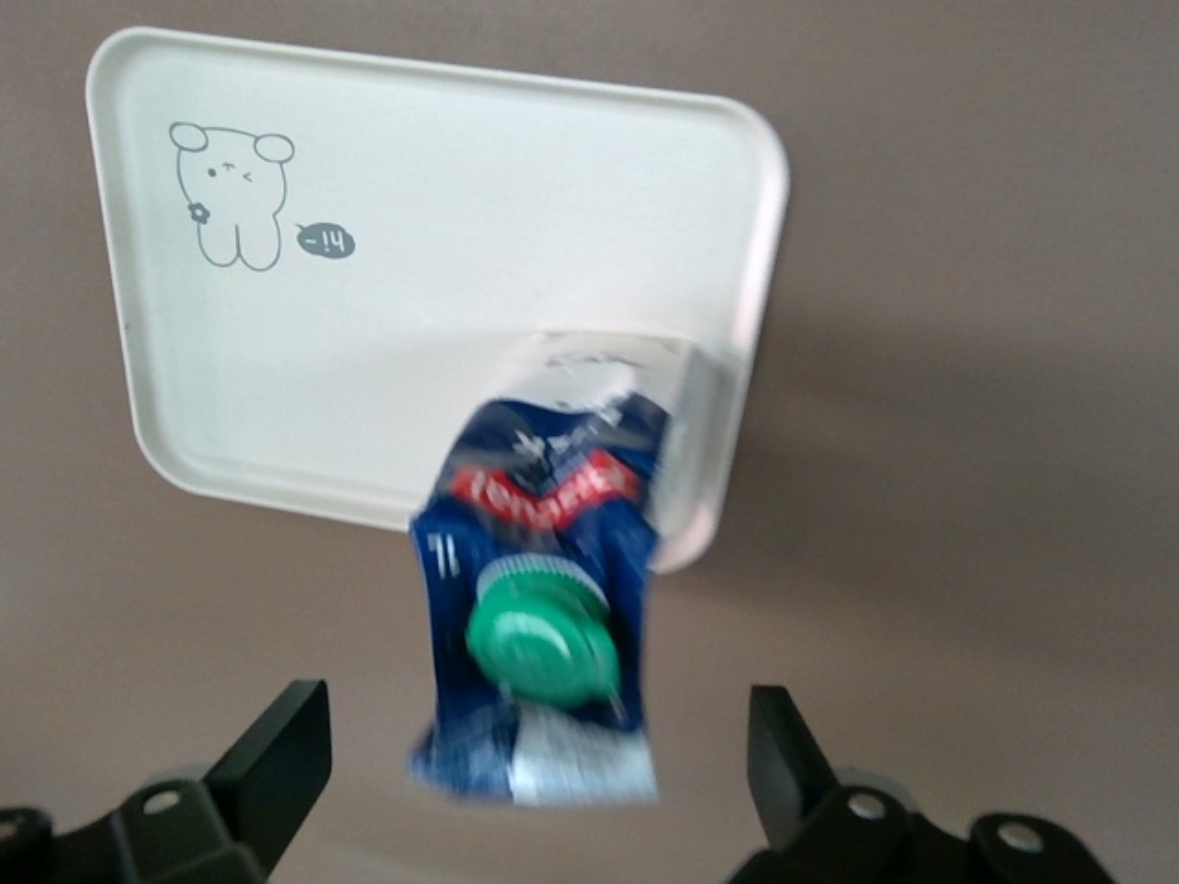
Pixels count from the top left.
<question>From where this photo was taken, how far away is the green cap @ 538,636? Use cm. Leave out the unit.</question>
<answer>15.1</answer>
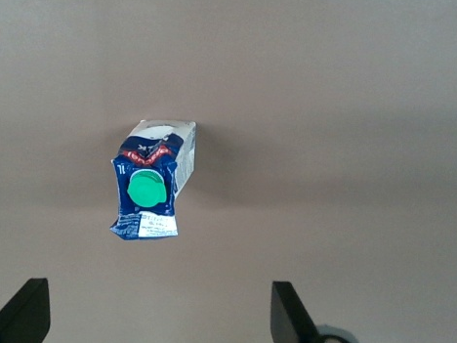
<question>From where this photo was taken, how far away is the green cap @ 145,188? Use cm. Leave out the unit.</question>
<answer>33.1</answer>
